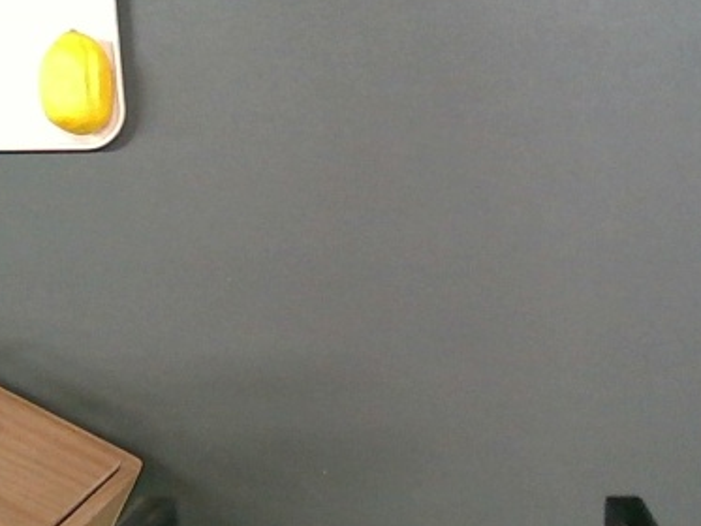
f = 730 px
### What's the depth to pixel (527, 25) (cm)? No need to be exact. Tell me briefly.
Looks like 59 centimeters.

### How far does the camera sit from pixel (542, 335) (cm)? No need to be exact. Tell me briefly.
It's about 63 centimeters away.

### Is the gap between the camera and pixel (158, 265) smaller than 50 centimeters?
No.

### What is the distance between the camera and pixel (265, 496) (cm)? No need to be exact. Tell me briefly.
About 70 centimeters from the camera.

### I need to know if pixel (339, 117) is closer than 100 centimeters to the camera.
Yes.

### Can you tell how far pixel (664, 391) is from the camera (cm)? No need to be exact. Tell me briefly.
Approximately 63 centimeters.

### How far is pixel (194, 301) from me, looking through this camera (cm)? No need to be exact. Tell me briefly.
About 67 centimeters from the camera.

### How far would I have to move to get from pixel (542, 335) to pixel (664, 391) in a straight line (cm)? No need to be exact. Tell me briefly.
Straight line: 12 centimeters.

